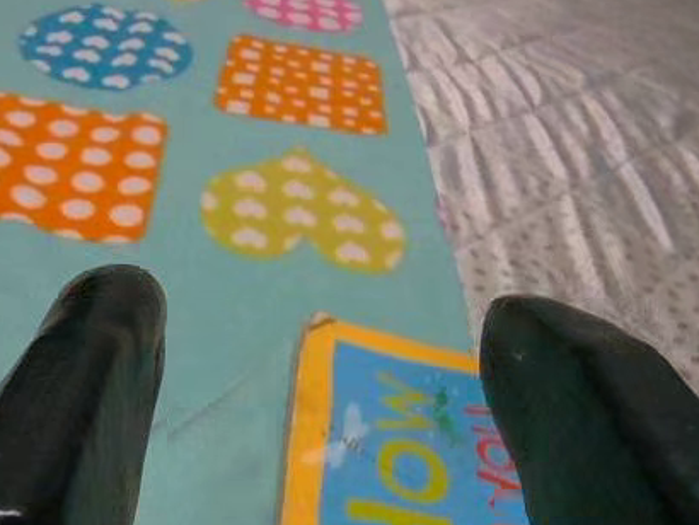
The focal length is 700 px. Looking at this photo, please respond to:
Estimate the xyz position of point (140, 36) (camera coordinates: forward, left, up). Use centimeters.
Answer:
(55.6, 17.0, 18.5)

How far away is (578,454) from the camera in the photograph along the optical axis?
0.251 ft

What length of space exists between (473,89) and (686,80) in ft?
0.995

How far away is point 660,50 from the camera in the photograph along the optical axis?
861 mm

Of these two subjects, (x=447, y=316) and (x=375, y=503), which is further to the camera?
(x=447, y=316)

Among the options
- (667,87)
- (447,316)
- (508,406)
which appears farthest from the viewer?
(667,87)

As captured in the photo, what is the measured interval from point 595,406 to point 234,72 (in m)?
0.519

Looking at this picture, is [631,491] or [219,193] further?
[219,193]

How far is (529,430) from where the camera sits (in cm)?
9.1

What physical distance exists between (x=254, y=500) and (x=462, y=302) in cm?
18.9

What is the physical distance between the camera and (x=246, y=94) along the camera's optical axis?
53.0cm

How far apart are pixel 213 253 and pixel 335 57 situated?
300mm

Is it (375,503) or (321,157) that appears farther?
(321,157)

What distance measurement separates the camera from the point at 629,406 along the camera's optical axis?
71 mm

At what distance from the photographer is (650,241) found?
522 mm

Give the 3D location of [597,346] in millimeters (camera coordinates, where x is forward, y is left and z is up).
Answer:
(80, -27, -9)

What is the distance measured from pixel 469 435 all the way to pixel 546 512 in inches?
9.72

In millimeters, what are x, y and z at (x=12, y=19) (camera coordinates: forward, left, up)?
(527, 266, 192)

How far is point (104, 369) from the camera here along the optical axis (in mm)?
71

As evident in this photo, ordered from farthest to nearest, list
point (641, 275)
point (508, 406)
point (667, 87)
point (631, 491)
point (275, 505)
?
point (667, 87)
point (641, 275)
point (275, 505)
point (508, 406)
point (631, 491)

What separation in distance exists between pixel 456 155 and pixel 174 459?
0.351 metres

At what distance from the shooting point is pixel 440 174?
0.516m

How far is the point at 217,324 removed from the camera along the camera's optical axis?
13.57 inches
